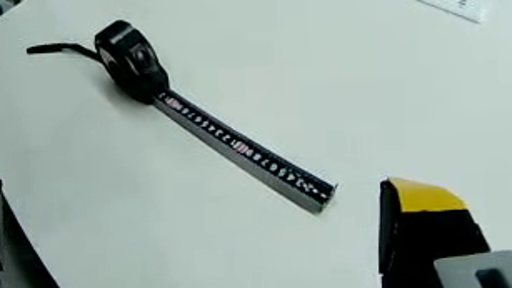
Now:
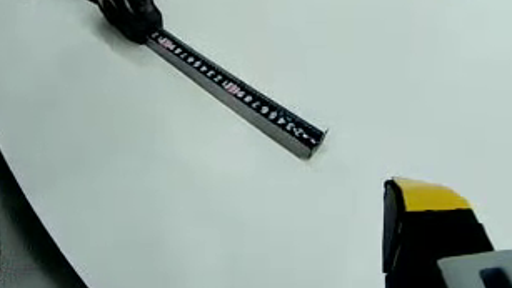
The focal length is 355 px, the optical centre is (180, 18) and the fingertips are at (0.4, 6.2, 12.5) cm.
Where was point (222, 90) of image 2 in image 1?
[231, 149]
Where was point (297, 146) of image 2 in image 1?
[307, 201]
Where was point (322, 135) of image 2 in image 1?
[332, 190]
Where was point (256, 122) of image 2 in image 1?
[265, 179]
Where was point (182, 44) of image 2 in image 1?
[189, 104]
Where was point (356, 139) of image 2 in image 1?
[364, 187]
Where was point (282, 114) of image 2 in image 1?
[291, 170]
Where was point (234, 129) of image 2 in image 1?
[243, 186]
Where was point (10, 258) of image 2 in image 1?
out of view
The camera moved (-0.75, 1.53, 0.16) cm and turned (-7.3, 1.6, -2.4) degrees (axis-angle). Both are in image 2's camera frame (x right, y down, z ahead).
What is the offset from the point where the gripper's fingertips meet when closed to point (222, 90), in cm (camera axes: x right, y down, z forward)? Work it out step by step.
In image 1: (231, 149)
Lens distortion: too large to triangulate
Depth by eye ≈ 33.9 cm
Right of the camera ≈ 4.1 cm
Down from the camera ≈ 7.1 cm
Offset = (right, down, depth) − fingertips = (4.1, 7.1, 33.9) − (0.4, 6.2, 12.5) = (3.7, 0.9, 21.4) cm
Is that point where the fingertips would close? no
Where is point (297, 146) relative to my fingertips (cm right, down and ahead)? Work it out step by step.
In image 1: (307, 201)
Lens distortion: too large to triangulate
Depth by eye ≈ 28.4 cm
Right of the camera ≈ 10.2 cm
Down from the camera ≈ 11.2 cm
Offset = (right, down, depth) − fingertips = (10.2, 11.2, 28.4) − (0.4, 6.2, 12.5) = (9.8, 5.0, 15.9) cm
Is that point where the fingertips would close? no
